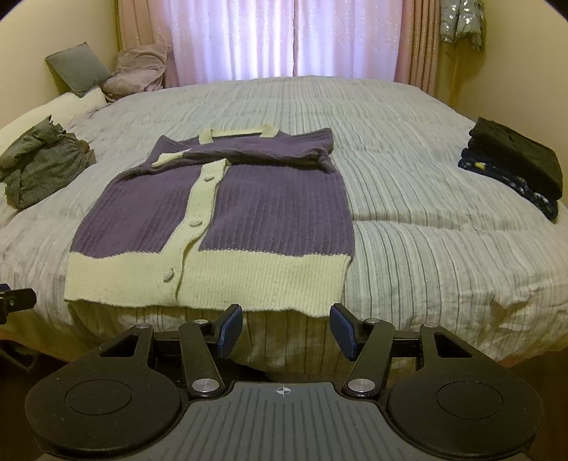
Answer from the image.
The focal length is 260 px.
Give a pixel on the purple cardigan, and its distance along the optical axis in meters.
270,199, 0.36 meters

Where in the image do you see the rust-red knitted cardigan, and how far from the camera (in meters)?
Not in view

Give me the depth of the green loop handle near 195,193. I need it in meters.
Not found

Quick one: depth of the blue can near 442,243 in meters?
Not in view

